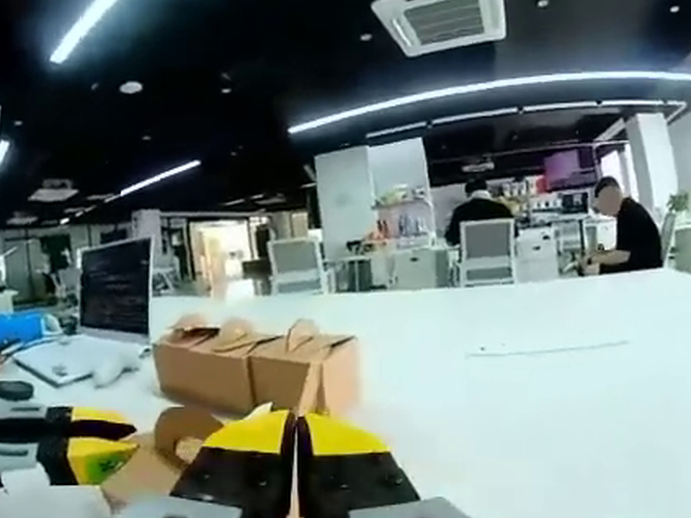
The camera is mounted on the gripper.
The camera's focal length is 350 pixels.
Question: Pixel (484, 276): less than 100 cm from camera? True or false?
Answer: false

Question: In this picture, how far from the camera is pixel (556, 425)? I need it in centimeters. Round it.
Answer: 28 cm

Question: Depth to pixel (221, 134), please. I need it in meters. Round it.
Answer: 4.31 m

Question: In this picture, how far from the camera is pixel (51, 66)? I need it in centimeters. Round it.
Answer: 177 cm

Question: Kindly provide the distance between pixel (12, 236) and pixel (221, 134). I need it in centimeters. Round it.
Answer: 433 cm

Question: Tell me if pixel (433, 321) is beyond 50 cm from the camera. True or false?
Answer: true

